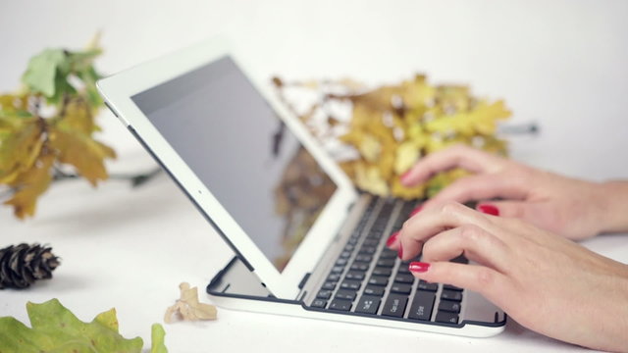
Q1. How far back from the lens is the black keyboard, in cm?
A1. approximately 61.1 cm

Q2. From this vantage point, how far off is the laptop base, in cm?
A2. approximately 59.4 cm

Q3. Estimate how far from the lens the bouquet of dried leaves at (392, 127) is. Use cm.
A3. approximately 79.6 cm

Q4. If I drew a straight line from the bouquet of dried leaves at (392, 127) to the point at (41, 259), how long would it be, in cm?
A4. approximately 29.9 cm

Q5. Please determine how far apart the laptop base at (262, 301) and the black keyboard at (384, 275) are. Use cm.
A5. approximately 7.8 cm

Q6. Where along the depth axis is the point at (223, 71), counting from the camera, in cm?
A6. approximately 71.9 cm

